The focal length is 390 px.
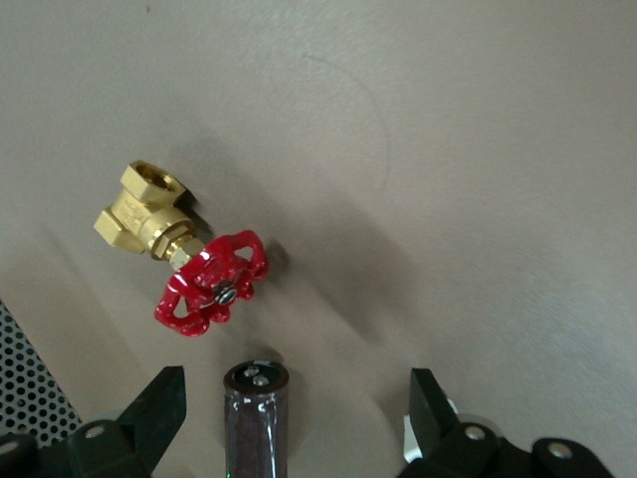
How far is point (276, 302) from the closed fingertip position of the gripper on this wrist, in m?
0.042

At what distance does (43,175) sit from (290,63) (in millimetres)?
135

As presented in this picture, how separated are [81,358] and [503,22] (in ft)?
0.847

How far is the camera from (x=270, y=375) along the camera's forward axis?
0.596 ft

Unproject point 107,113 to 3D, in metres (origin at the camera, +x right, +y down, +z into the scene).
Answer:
(-0.100, -0.061, 0.179)

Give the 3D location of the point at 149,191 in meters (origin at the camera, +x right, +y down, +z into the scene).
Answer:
(-0.071, -0.021, 0.160)

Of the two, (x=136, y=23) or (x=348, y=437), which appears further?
(x=348, y=437)

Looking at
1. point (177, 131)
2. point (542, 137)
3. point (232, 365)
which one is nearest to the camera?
point (542, 137)

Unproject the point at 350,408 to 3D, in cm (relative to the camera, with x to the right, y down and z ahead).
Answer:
(1.5, 8.2, 19.2)

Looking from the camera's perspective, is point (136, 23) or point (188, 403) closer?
point (136, 23)

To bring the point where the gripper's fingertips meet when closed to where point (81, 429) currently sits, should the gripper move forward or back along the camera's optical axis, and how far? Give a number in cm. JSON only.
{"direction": "back", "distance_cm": 6.0}

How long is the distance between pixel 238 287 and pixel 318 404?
80 millimetres

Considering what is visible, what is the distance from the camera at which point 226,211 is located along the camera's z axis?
7.10 inches

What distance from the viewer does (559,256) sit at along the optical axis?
0.163m

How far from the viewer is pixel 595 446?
0.580 feet

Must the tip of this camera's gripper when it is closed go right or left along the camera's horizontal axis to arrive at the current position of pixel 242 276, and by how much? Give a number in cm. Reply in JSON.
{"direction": "left", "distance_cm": 2.1}

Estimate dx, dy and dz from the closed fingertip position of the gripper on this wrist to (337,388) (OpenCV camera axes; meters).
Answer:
(0.018, 0.010, 0.026)

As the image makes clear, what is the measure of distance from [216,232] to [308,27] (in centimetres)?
9.8

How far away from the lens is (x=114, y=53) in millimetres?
174

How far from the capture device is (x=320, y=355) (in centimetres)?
18.8

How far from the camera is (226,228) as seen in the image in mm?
182

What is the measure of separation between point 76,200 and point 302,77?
12.7cm

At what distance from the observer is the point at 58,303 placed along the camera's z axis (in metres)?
0.204

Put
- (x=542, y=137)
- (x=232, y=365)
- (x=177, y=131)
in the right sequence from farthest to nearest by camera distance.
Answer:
(x=232, y=365) > (x=177, y=131) > (x=542, y=137)

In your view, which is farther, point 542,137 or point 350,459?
point 350,459

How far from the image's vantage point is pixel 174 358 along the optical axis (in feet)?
0.658

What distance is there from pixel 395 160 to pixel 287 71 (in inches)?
2.37
